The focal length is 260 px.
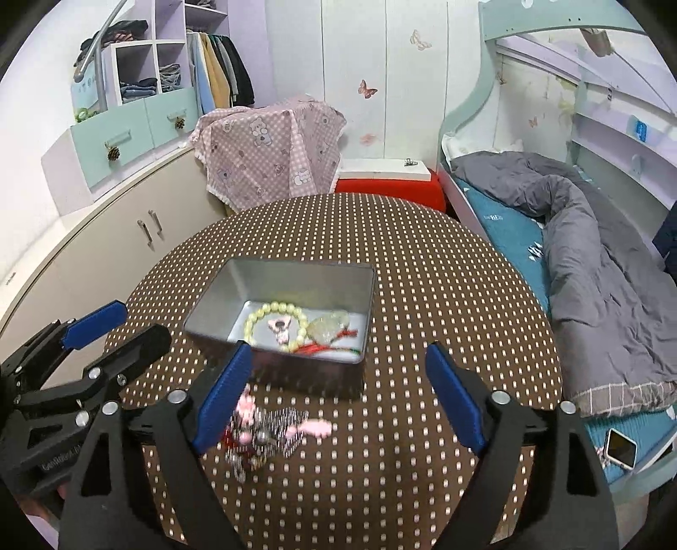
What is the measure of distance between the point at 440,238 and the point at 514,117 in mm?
1727

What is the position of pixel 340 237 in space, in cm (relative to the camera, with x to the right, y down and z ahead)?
(0.4, -5.4, 37.1)

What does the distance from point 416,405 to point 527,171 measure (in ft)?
4.822

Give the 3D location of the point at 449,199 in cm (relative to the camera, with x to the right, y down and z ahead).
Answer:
(65.7, -44.4, 138.9)

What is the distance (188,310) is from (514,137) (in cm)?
204.0

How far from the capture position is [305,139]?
0.983 m

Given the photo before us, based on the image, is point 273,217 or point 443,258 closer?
point 443,258

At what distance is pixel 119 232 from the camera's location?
23.90 inches

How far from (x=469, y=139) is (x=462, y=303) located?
5.478 ft

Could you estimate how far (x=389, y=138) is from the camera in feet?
5.081

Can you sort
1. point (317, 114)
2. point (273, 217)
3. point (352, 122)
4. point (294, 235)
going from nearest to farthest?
point (294, 235) → point (273, 217) → point (317, 114) → point (352, 122)

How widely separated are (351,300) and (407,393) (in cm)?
10.1

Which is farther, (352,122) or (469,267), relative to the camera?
(352,122)

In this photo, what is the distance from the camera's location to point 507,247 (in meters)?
0.798

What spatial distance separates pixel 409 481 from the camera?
140mm

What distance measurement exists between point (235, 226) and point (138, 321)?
0.225 metres

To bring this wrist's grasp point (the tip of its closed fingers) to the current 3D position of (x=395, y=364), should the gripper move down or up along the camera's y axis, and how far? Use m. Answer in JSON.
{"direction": "down", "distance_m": 0.042}

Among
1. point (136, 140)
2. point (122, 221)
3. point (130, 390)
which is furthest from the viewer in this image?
point (136, 140)

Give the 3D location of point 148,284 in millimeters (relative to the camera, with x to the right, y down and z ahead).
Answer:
(-286, 13, 319)

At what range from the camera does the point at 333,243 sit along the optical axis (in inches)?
14.17

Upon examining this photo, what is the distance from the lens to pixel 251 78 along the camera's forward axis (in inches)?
48.57

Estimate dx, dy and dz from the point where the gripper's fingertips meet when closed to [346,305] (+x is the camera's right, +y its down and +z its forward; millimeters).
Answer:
(7, -8, 125)

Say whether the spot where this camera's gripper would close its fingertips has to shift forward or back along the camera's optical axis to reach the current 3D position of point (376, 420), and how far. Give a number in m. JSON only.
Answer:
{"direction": "forward", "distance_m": 0.053}

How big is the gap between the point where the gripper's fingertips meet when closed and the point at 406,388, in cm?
10.8

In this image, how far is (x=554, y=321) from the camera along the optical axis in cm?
49.3

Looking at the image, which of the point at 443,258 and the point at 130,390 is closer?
the point at 130,390

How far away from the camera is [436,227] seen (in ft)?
1.236
